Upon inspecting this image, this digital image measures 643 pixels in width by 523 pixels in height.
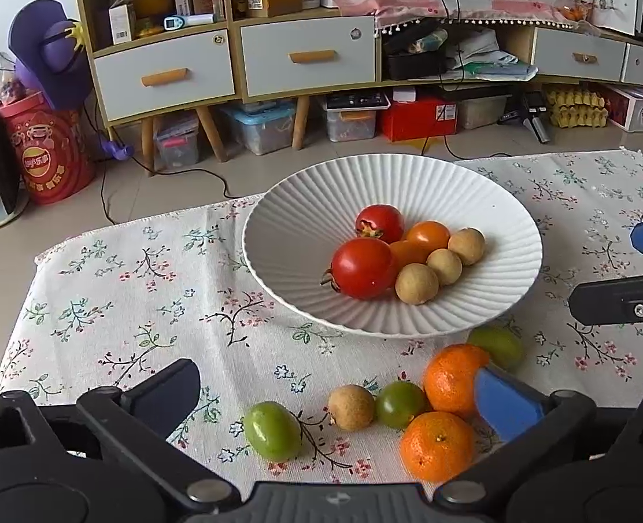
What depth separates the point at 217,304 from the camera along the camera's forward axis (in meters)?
0.295

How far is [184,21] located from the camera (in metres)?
0.937

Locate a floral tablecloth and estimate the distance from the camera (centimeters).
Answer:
[119,287], 32.2 centimeters

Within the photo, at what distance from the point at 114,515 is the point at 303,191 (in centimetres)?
31.0

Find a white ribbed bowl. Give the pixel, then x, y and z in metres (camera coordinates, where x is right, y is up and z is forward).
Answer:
[293,218], at (-0.021, 0.033, 0.326)

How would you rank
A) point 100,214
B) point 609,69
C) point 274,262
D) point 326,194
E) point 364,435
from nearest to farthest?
point 364,435, point 274,262, point 326,194, point 100,214, point 609,69

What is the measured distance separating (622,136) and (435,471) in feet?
5.582

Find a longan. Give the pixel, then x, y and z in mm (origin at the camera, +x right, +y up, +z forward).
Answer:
[351,407], at (15, -74, 211)

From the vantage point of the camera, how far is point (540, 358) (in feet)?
0.788

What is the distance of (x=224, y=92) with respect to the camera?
1047 millimetres

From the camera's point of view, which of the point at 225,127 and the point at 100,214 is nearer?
the point at 100,214

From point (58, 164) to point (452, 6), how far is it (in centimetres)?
121.5

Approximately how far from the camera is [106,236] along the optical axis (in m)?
0.378

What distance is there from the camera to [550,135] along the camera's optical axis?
4.187 ft

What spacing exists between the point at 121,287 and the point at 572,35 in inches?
57.89

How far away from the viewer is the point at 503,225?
300 mm

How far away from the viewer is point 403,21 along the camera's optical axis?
1015 mm

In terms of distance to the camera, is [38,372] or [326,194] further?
[326,194]

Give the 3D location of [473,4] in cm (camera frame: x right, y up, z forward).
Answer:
(43.6, 75.0, 103.7)

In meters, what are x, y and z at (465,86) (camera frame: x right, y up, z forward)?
(0.432, 0.533, 1.182)
